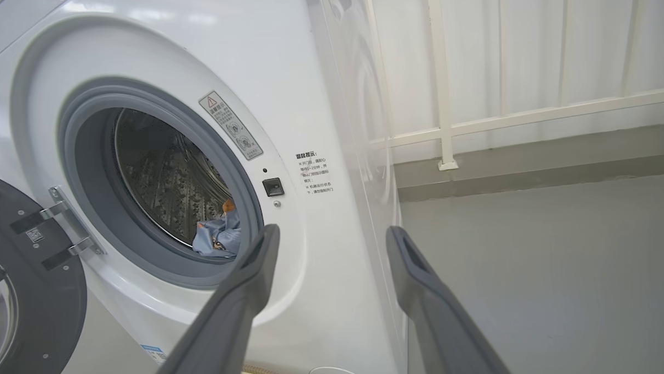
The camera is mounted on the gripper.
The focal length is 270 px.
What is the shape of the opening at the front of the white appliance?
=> Round.
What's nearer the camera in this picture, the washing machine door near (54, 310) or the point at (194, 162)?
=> the washing machine door near (54, 310)
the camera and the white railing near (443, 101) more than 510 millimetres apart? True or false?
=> true
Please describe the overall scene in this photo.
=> A white front-loading washing machine stands on a grey floor with its door open, and some light blue fabric is visible inside the drum. Two dark gripper fingers extend into view from the bottom of the photo. A white railing stands in front of a pale wall on the right.
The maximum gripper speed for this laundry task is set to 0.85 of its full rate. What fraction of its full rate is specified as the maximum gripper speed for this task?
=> The maximum gripper speed is specified as 0.85 of its full rate.
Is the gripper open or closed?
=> It is open.
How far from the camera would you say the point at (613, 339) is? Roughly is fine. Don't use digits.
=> four hundred fifty-seven millimetres
